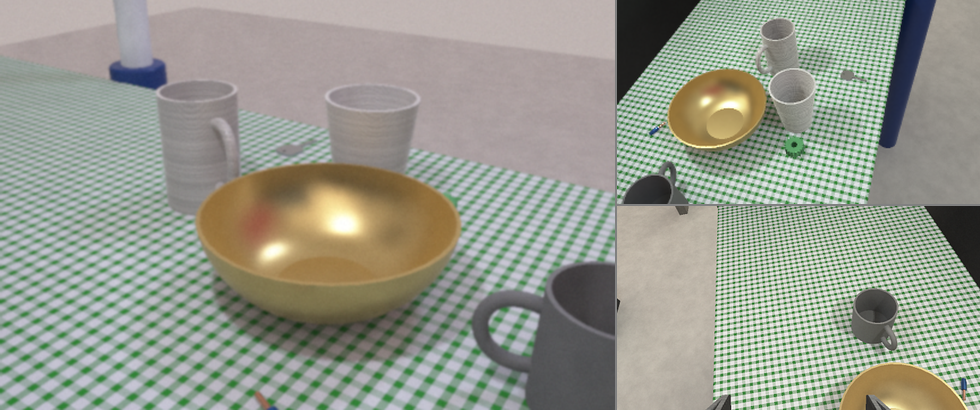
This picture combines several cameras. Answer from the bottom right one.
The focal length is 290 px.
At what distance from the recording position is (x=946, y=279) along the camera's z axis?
0.630 meters

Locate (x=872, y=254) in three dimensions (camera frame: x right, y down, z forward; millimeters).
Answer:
(179, -129, 690)

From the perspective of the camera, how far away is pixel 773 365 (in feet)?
1.818

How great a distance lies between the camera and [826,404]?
0.505 m

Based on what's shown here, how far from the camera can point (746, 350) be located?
1.896 feet

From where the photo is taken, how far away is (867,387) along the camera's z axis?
1.596ft

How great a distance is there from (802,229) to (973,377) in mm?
512

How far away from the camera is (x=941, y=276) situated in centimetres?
63.6

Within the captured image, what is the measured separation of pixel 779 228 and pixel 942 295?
436 mm

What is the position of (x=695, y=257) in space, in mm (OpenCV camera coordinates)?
(-695, -339, 1923)

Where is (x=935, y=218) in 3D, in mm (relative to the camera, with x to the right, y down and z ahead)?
(443, -289, 920)

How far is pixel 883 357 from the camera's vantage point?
54.4 centimetres

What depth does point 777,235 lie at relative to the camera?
759 millimetres

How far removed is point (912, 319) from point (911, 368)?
0.481ft

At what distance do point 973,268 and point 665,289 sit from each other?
1.658 meters

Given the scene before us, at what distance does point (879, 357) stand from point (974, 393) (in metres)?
0.163

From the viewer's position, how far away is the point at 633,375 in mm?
1481
